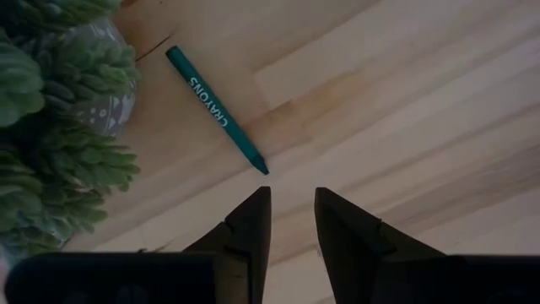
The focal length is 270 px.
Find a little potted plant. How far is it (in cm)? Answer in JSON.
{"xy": [51, 118], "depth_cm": 7.8}
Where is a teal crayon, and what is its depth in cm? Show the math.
Position in the image: (218, 109)
Endpoints: (169, 48), (267, 173)
Apparent span = sqrt((267 - 169)**2 + (173 - 48)**2) = 159 px
Physical span ~ 8.9 cm
Distance = focal length * physical span / apparent span = 270 * 8.9 / 159 = 15.1 cm
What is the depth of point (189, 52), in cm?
14.9
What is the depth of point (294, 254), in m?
0.188
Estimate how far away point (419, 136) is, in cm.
16.2
